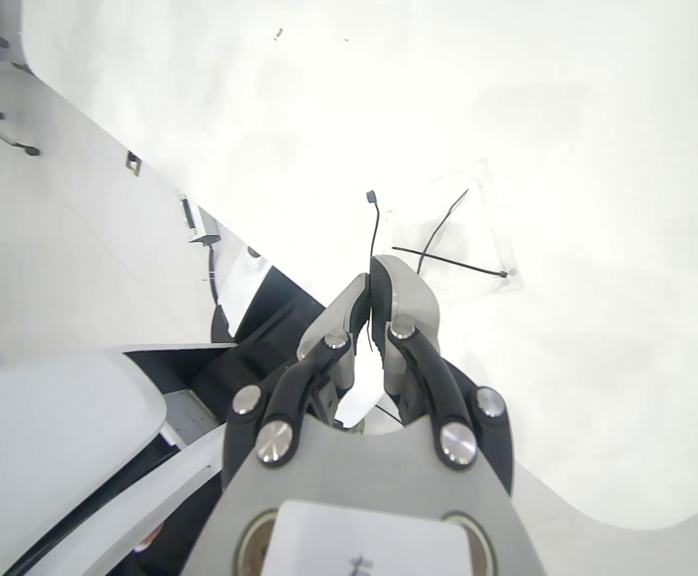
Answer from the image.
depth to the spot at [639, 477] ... 187 millimeters
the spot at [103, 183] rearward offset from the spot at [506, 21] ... 1325 millimeters
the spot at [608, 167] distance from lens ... 170 millimeters
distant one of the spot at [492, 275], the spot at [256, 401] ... The spot at [492, 275]
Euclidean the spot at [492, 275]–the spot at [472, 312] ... 36 millimeters
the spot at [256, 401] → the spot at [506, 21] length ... 278 millimeters
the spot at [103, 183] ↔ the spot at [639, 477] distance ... 2378 millimeters
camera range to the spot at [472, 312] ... 215 millimeters
